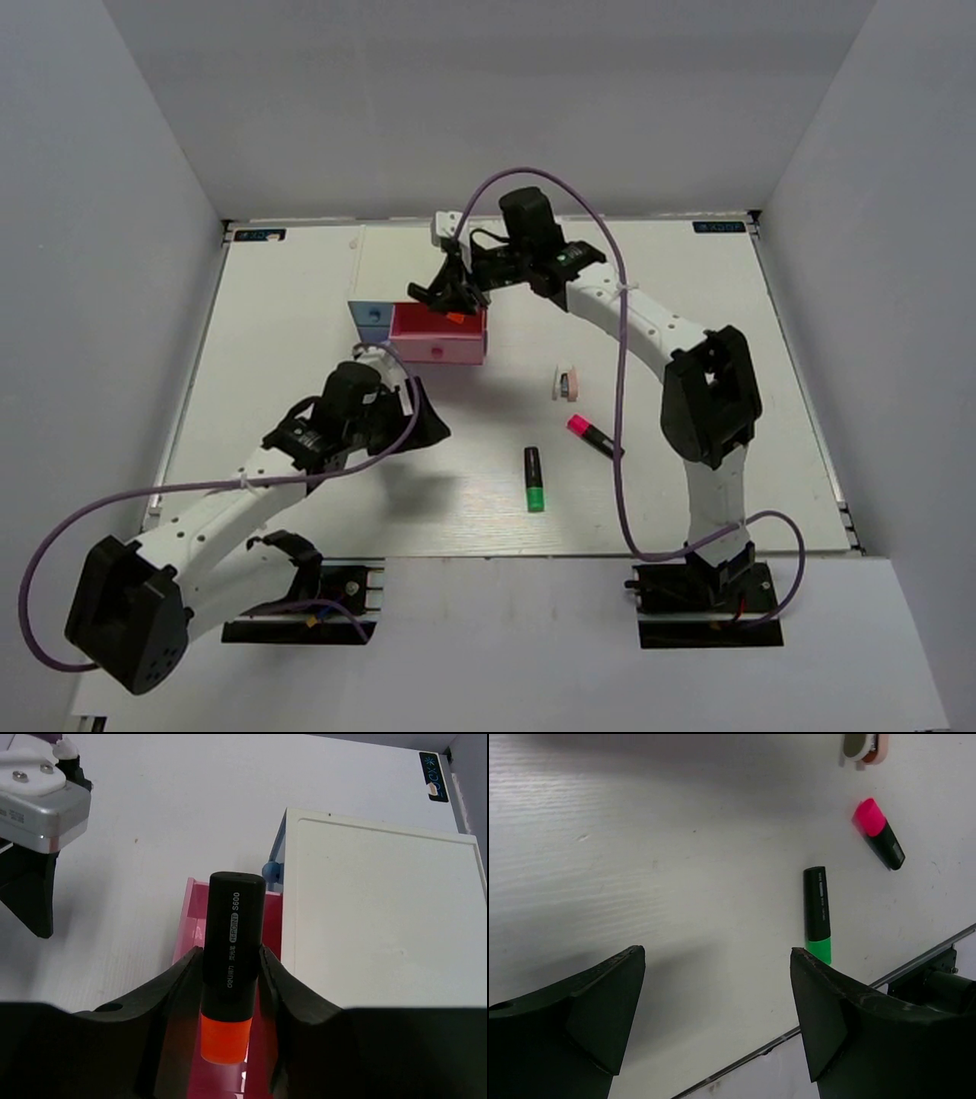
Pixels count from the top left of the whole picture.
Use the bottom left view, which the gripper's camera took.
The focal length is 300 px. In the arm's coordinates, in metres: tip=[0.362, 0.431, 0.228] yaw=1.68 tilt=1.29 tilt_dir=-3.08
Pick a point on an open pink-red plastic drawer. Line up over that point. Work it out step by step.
Open pink-red plastic drawer: pixel (188, 923)
Where the gripper would land: (231, 954)
Offset right in the picture: about -0.026 m
Offset up in the picture: about 0.043 m
Picture right, in the arm's axes = (cos(yaw), sin(yaw)) = (cos(1.68), sin(1.68)) = (-0.109, 0.994)
Picture up, in the arm's axes = (-sin(yaw), cos(yaw)) = (-0.994, -0.109)
Move = offset right * picture right + offset up * picture up = -0.026 * (-0.109, 0.994) + 0.043 * (-0.994, -0.109) = (-0.040, -0.031) m
Target = tip + move = (0.362, 0.431) + (-0.040, -0.031) = (0.322, 0.400) m
Distance to move = sqrt((-0.040)^2 + (-0.031)^2) = 0.051 m
Lined up to begin with (within 0.02 m)? 0.051 >= 0.02, so no
